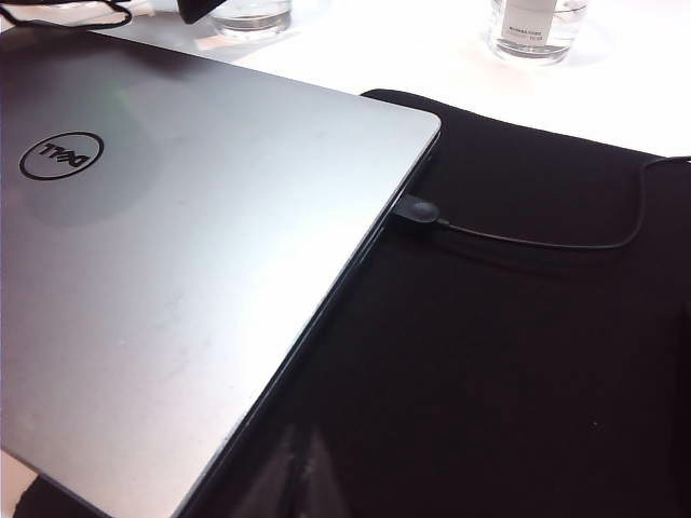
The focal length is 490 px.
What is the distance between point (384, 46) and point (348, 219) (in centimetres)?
21.6

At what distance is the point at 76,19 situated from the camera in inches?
16.01

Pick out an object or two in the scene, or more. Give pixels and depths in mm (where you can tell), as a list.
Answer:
- thin cable (536, 244)
- black mat (507, 357): 188 mm

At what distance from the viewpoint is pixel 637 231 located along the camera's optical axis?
232 millimetres

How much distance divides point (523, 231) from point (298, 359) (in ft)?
0.408

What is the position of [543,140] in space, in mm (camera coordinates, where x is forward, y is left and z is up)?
(283, -110, 67)

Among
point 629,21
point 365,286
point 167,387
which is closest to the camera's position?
point 167,387

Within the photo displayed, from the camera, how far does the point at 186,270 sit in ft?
0.640

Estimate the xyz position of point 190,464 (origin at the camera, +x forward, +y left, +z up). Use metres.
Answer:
(0.147, 0.048, -0.062)

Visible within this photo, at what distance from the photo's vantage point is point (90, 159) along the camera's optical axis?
0.793ft

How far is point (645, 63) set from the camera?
1.167 feet

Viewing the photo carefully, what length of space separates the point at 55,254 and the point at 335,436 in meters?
0.135

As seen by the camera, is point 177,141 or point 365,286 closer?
point 365,286

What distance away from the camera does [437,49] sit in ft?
1.219

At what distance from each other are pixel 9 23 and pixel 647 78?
0.462 m

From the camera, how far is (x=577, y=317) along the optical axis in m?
0.201

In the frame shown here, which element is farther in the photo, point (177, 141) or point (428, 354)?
point (177, 141)

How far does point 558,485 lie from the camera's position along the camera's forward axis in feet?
0.517
